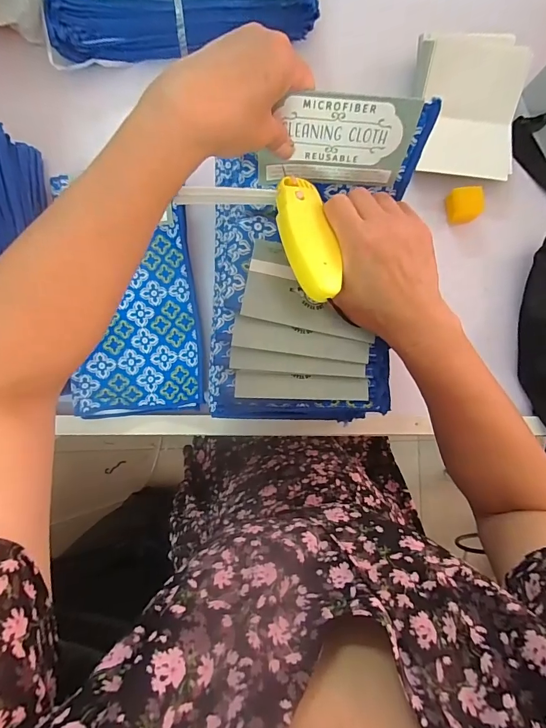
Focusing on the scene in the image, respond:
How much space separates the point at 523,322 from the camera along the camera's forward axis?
493 mm

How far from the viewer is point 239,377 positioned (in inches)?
13.76

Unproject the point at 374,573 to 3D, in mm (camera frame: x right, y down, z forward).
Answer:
(67, 139, 253)

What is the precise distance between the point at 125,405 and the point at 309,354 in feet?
0.819

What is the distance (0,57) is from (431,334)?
69.0 centimetres

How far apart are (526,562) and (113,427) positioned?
42.5 centimetres

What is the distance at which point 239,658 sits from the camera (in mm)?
197

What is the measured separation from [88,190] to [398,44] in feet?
1.944

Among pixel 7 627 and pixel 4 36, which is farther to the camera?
pixel 4 36

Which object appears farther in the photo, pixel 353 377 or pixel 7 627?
pixel 353 377

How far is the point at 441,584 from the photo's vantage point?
0.249 metres

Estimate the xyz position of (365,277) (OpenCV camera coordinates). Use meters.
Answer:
(0.071, -0.067, 0.291)

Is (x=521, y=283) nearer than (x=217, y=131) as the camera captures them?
No

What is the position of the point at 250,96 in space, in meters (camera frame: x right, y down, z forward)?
(-0.014, -0.160, 0.228)

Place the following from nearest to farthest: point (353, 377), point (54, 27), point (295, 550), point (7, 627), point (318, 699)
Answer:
point (7, 627), point (318, 699), point (295, 550), point (353, 377), point (54, 27)

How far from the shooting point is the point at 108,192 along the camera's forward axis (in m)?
0.218

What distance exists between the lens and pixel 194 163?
23.5 cm

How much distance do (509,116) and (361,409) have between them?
0.443m

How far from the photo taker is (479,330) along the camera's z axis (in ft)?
1.697

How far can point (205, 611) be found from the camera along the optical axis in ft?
0.732

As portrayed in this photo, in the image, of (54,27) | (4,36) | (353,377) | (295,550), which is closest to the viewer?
(295,550)

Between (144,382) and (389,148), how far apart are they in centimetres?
36.2

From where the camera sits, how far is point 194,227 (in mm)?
489
